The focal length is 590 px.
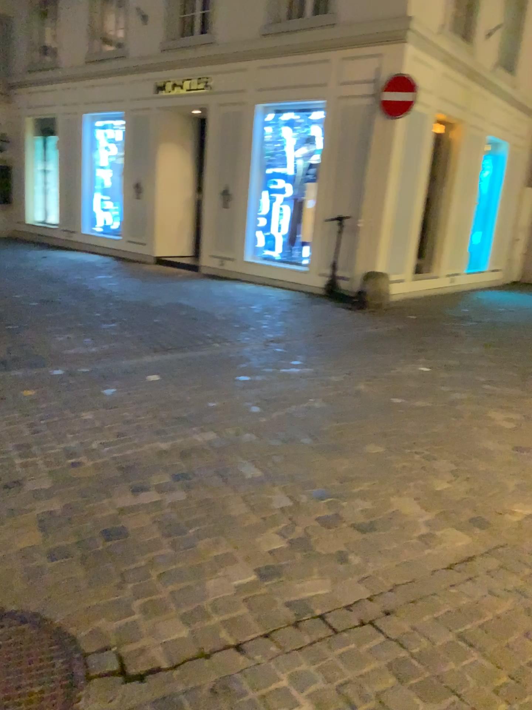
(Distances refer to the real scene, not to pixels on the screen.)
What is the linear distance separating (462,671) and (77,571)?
1331 mm

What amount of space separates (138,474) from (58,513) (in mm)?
468

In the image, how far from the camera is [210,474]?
293 cm

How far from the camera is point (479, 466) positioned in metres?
3.28

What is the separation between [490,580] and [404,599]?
0.40 metres

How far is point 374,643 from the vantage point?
6.17 feet

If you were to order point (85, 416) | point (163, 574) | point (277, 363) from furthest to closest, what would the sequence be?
point (277, 363)
point (85, 416)
point (163, 574)

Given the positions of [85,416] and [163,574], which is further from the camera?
[85,416]

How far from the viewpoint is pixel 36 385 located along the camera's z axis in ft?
13.2

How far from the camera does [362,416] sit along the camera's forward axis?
12.7ft

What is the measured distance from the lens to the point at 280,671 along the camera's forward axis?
1.74 m

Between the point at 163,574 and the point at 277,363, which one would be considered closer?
the point at 163,574

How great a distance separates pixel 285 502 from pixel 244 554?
47cm

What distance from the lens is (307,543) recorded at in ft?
7.90

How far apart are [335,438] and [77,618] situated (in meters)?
1.92

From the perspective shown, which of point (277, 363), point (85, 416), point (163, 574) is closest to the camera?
point (163, 574)

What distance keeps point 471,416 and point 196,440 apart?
1936 millimetres

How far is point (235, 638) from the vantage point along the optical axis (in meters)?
1.88

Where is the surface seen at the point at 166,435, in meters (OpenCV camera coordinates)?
(-0.56, 0.50, 3.34)

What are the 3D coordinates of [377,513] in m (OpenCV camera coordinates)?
(0.51, 0.75, 2.68)

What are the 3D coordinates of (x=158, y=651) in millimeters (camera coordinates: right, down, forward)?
(-327, 931, 1802)

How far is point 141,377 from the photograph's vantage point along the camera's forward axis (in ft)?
14.3

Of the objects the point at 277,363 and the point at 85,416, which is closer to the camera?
the point at 85,416
